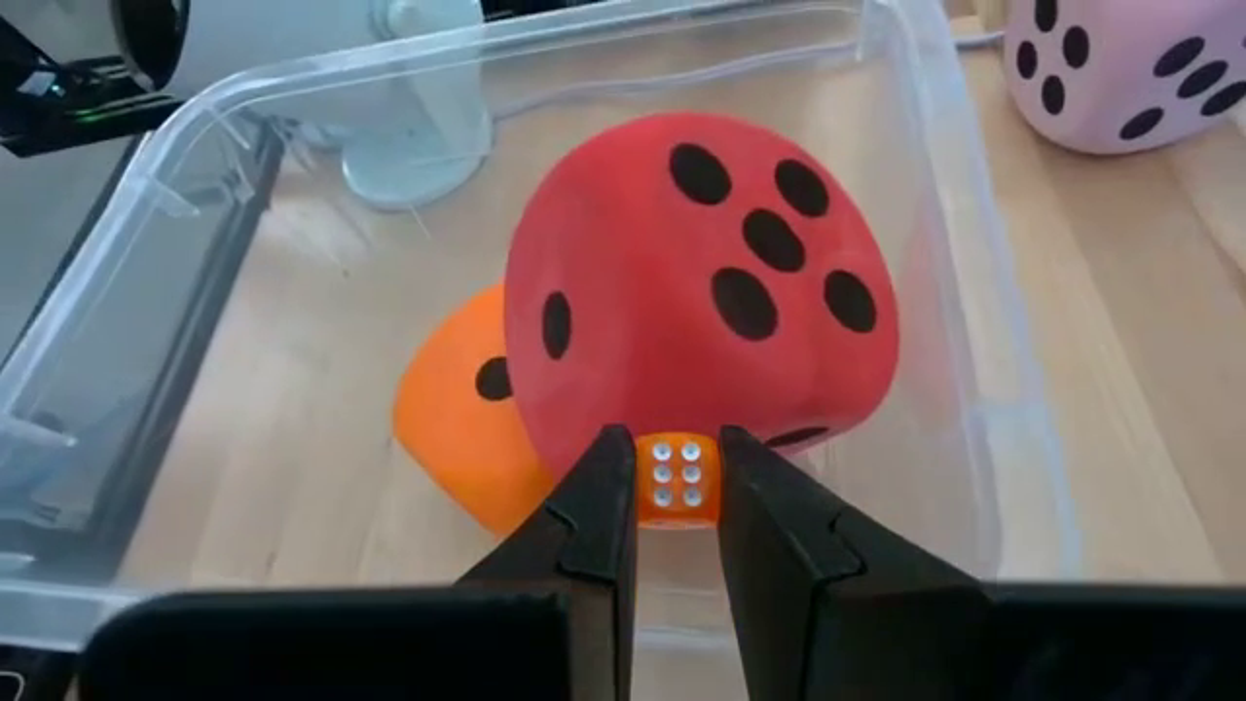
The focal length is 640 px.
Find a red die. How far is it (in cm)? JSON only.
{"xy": [701, 293], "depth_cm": 13.2}
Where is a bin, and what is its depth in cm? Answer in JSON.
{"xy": [176, 213], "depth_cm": 22.1}
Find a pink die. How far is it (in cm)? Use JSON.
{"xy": [1120, 69], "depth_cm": 25.6}
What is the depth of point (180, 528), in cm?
32.4
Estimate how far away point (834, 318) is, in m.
0.14
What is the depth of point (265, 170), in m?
0.46
